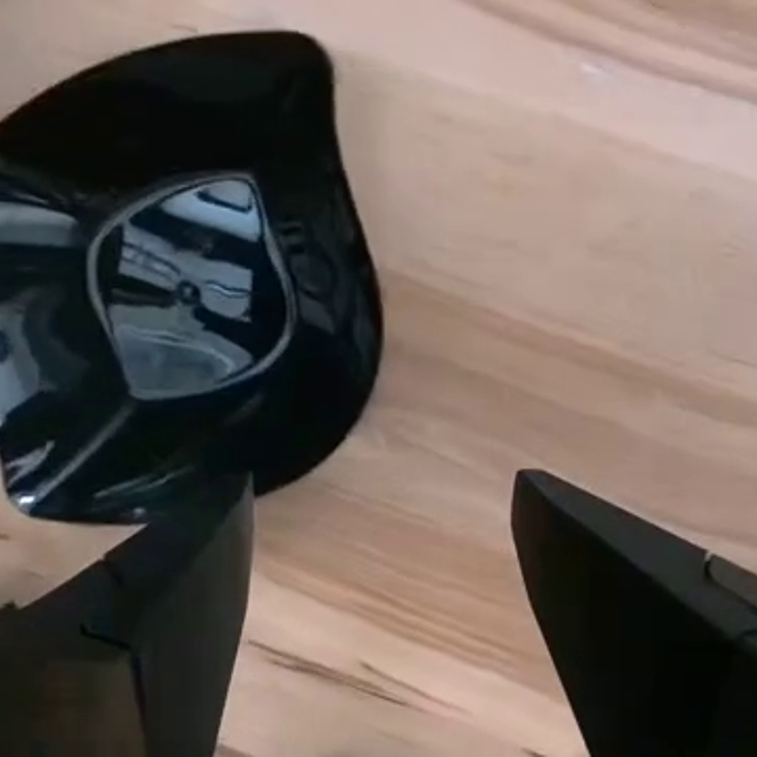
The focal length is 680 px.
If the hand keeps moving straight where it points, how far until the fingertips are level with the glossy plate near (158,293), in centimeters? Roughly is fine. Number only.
4

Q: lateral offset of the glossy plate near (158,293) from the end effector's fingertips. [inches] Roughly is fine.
left 2

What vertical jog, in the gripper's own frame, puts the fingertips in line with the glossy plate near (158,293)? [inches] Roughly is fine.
up 1

